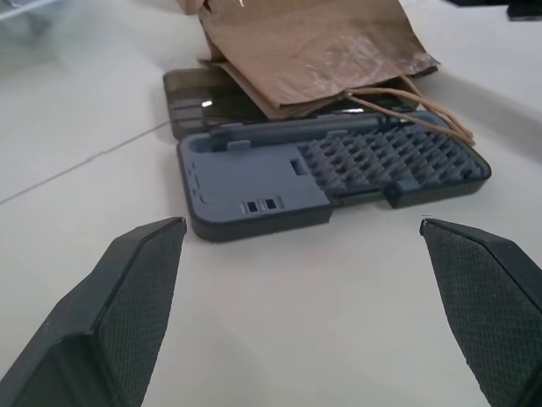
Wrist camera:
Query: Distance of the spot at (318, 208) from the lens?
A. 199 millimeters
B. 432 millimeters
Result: A
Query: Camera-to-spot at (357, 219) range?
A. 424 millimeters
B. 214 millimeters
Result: B
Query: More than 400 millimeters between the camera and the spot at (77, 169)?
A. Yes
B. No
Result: B
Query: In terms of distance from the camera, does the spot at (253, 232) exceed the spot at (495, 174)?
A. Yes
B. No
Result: B
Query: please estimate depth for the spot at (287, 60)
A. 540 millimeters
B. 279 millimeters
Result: B
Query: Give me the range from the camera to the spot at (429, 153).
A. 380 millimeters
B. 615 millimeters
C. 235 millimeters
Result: C
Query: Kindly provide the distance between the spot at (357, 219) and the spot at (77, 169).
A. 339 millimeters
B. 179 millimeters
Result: B
